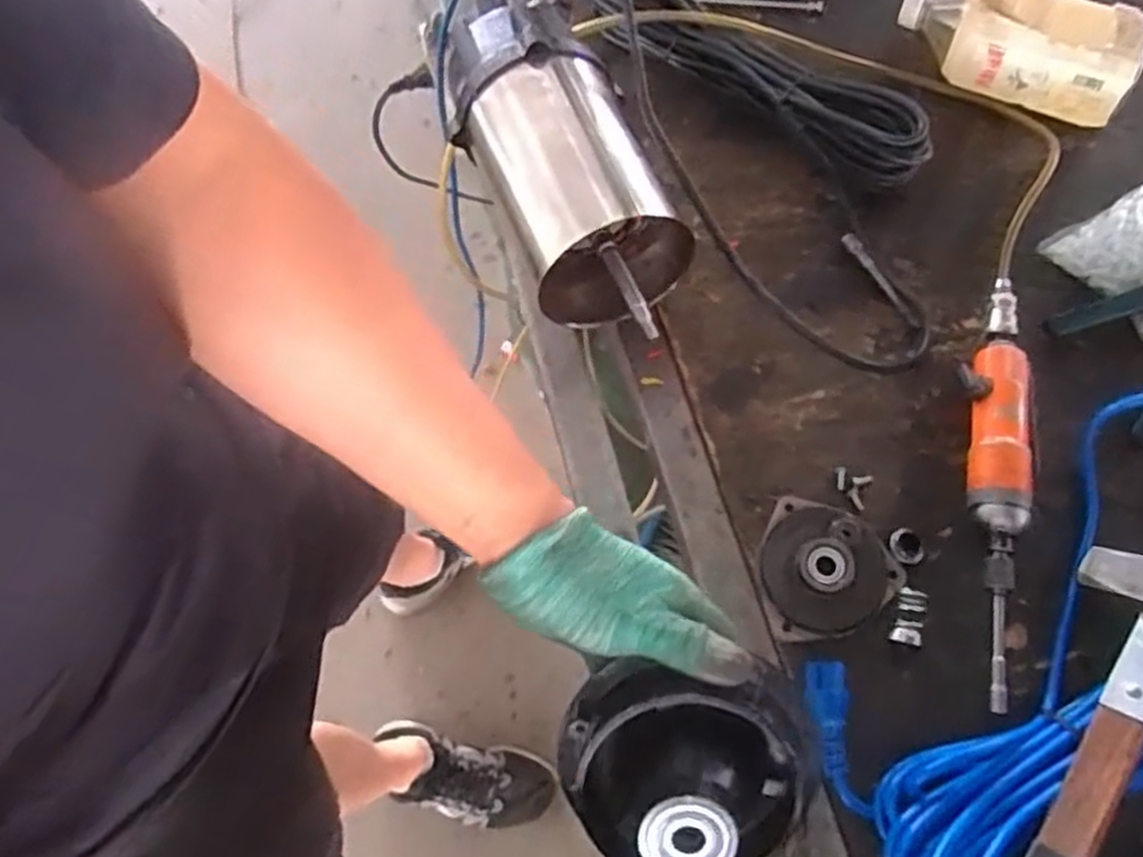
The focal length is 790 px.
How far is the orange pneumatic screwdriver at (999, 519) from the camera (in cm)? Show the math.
Edges: (1002, 275), (999, 715)
True span across the line of sight ~ 30.9 cm
Apparent span = sqrt((1002 - 999)**2 + (715 - 275)**2) = 440 px
Depth = focal length * true span / apparent span = 790 * 30.9 / 440 = 55.5 cm
